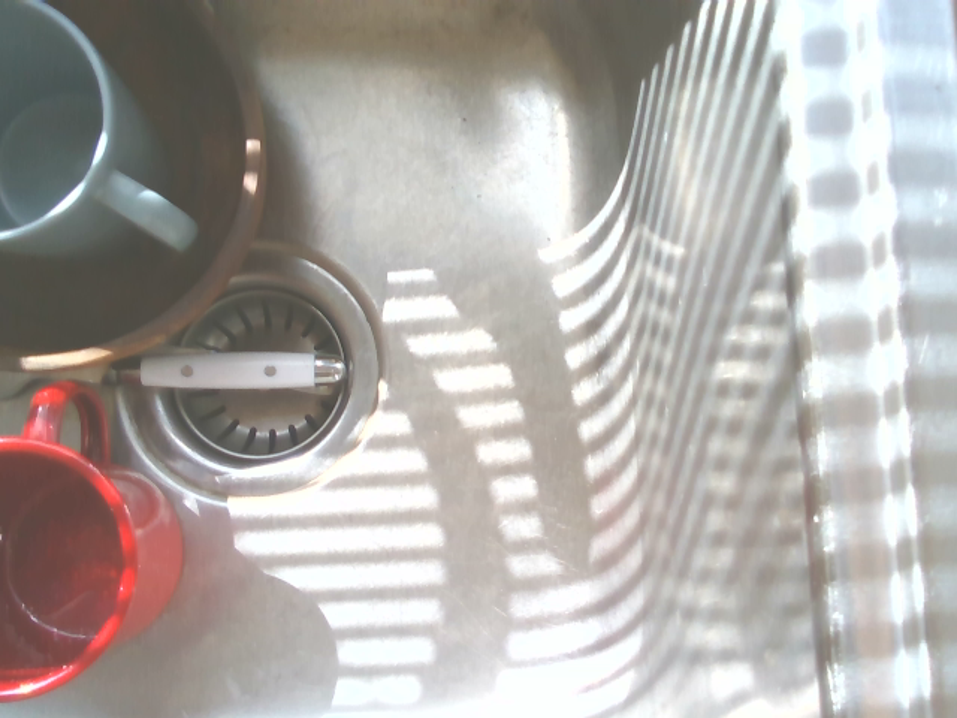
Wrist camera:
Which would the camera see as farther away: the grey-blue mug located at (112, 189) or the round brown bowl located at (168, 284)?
the round brown bowl
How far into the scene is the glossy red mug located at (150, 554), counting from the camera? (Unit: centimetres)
34 centimetres
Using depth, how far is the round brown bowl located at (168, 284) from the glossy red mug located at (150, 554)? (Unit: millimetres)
108 millimetres
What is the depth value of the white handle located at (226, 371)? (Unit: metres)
0.39 metres
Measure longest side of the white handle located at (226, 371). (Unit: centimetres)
9 centimetres
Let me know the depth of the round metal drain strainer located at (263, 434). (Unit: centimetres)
42 centimetres
